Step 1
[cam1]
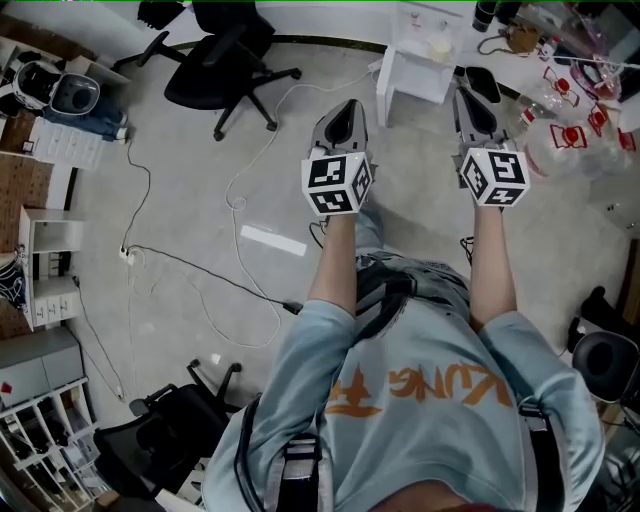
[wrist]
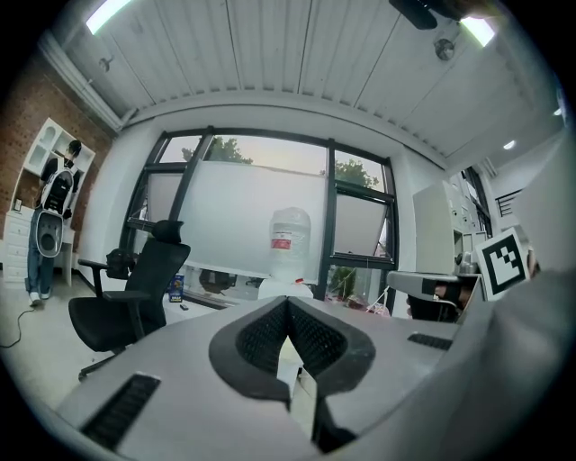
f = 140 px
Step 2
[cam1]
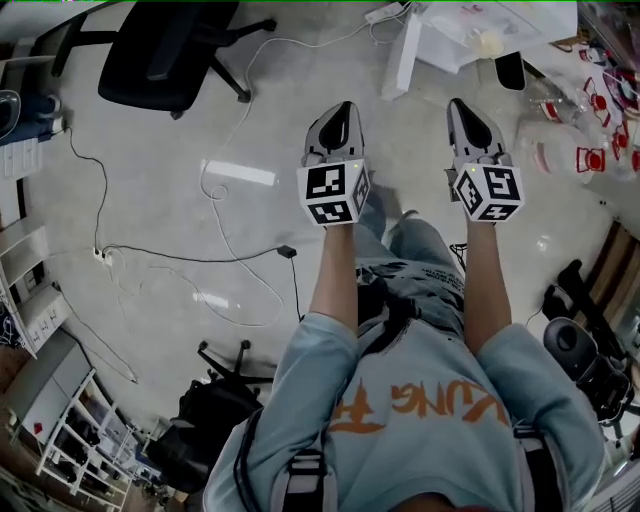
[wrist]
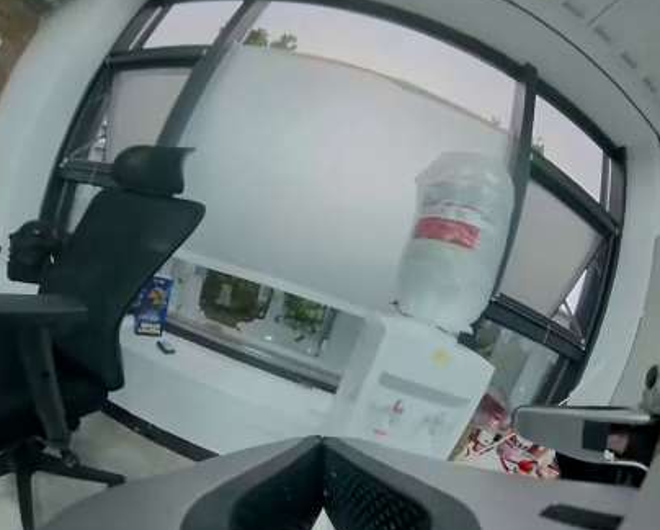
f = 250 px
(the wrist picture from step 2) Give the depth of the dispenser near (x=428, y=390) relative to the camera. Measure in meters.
The picture puts the dispenser near (x=428, y=390) at a depth of 0.50 metres.

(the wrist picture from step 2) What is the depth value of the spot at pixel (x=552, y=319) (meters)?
By my estimate, the spot at pixel (x=552, y=319) is 1.15 metres from the camera.

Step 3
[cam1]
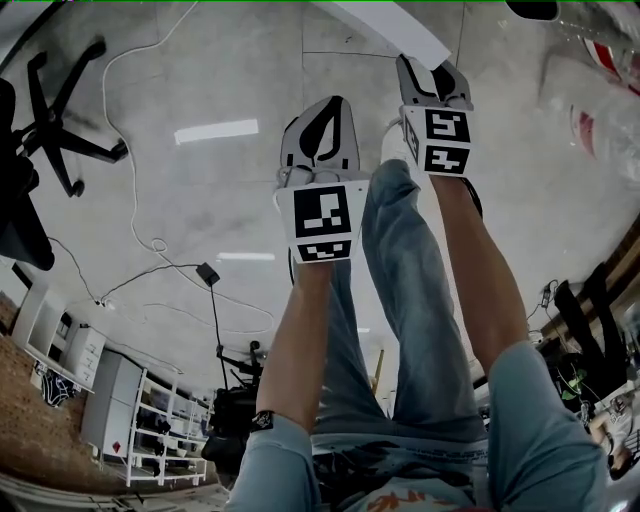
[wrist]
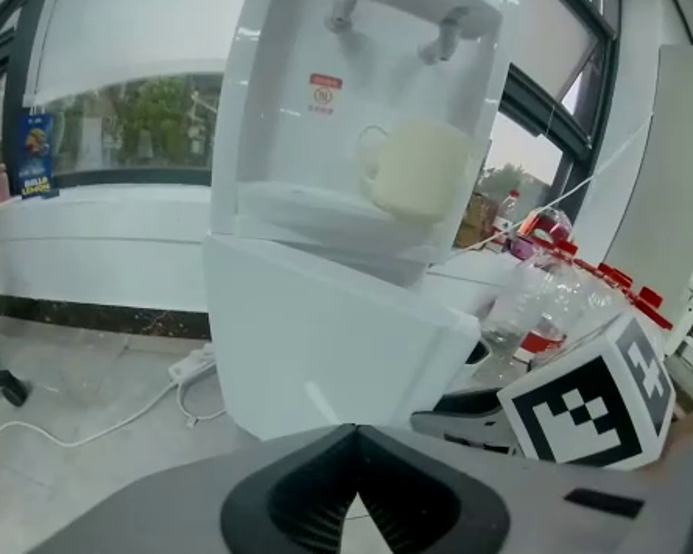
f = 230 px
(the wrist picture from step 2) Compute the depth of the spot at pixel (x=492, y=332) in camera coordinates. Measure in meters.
The scene depth at the spot at pixel (x=492, y=332) is 1.27 metres.

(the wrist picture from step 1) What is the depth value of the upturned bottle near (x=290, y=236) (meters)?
By my estimate, the upturned bottle near (x=290, y=236) is 0.79 metres from the camera.

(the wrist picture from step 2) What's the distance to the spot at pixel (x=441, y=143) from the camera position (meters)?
The distance between the lens and the spot at pixel (x=441, y=143) is 1.17 metres.

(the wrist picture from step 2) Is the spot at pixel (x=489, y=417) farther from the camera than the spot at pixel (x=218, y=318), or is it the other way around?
Seen from the camera, of the spot at pixel (x=489, y=417) and the spot at pixel (x=218, y=318) the further one is the spot at pixel (x=218, y=318).

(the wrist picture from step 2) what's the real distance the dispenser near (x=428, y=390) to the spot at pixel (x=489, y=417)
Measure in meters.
Taking depth into account, the dispenser near (x=428, y=390) and the spot at pixel (x=489, y=417) are 0.75 metres apart.

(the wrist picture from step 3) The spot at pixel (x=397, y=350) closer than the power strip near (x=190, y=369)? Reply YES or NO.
YES.

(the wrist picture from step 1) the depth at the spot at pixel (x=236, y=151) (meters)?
From the lens, the spot at pixel (x=236, y=151) is about 1.56 metres away.

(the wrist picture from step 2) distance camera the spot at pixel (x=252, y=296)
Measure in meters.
By my estimate, the spot at pixel (x=252, y=296) is 1.18 metres from the camera.

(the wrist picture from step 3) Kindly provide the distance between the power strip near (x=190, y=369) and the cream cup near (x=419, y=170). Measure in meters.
The power strip near (x=190, y=369) and the cream cup near (x=419, y=170) are 0.60 metres apart.

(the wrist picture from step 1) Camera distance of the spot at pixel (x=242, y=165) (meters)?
The spot at pixel (x=242, y=165) has a depth from the camera of 1.51 metres.

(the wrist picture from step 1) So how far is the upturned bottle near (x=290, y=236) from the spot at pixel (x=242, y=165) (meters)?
Measured in 3D, the distance from the upturned bottle near (x=290, y=236) to the spot at pixel (x=242, y=165) is 1.22 metres.

